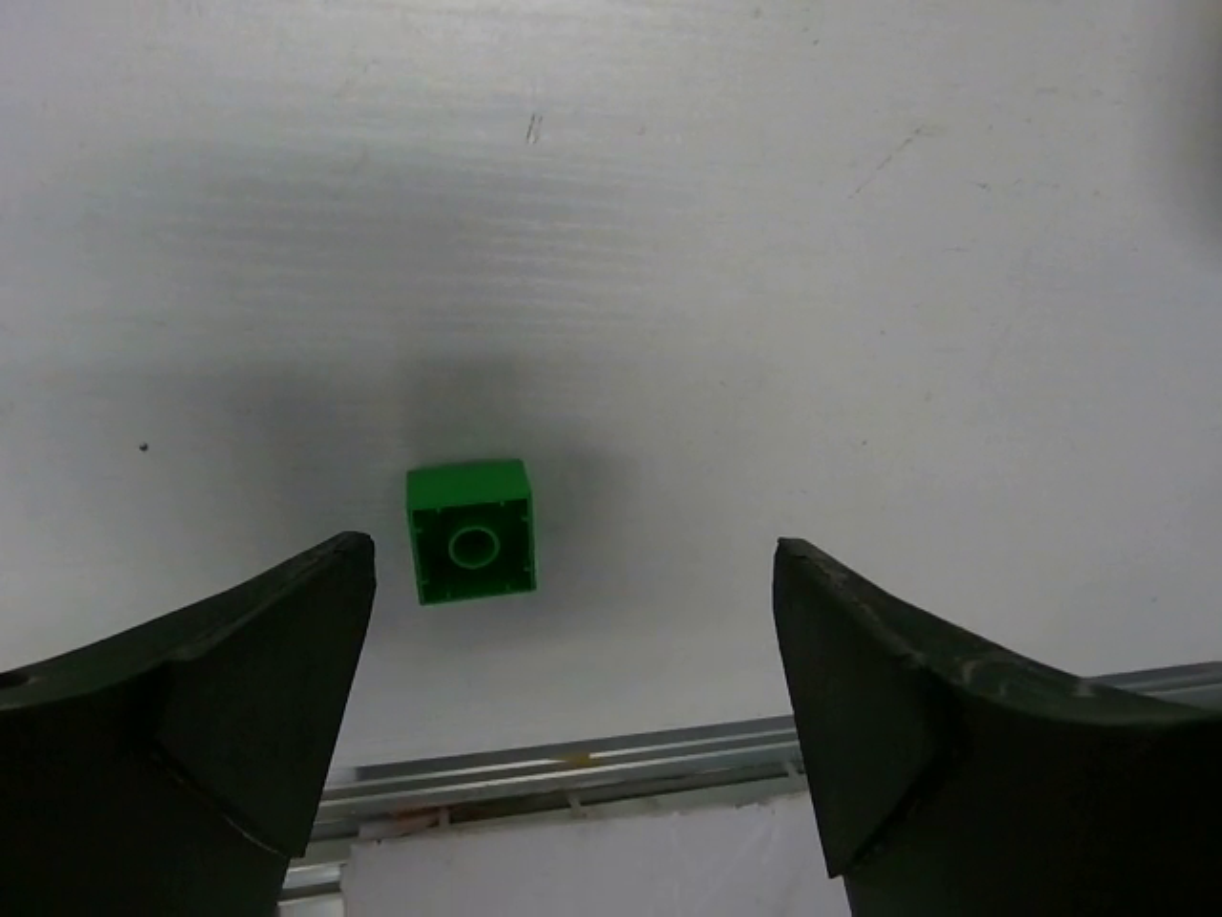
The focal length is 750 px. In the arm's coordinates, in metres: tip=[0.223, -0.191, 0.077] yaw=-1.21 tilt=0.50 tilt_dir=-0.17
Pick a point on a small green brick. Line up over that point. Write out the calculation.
Small green brick: pixel (468, 511)
Where the gripper would land: (515, 423)
Gap right in the image ~ -0.016 m
Gap up in the image ~ -0.017 m
Image right, in the arm's axes = (cos(yaw), sin(yaw)) = (cos(-1.21), sin(-1.21)) = (0.353, -0.936)
Image up, in the arm's axes = (-sin(yaw), cos(yaw)) = (0.936, 0.353)
Move = gap right * image right + gap up * image up = -0.016 * (0.353, -0.936) + (-0.017) * (0.936, 0.353) = (-0.022, 0.009) m
Goal = tip + move = (0.223, -0.191) + (-0.022, 0.009) = (0.201, -0.182) m
Length of the move = sqrt((-0.022)**2 + 0.009**2) = 0.024 m
Lined up already (within 0.02 m)? 0.024 >= 0.02, so no
